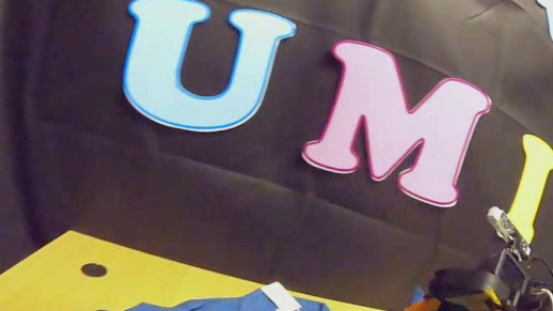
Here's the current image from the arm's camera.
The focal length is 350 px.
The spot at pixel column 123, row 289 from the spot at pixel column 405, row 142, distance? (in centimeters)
Close to 63.7 cm.

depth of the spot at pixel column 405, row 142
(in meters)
About 0.662 m.

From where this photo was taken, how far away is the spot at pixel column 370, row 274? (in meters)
Roughly 0.718 m from the viewpoint.

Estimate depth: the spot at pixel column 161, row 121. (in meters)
Roughly 0.629 m.

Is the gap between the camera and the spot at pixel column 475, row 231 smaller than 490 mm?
No

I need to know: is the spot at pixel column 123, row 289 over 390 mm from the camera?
Yes

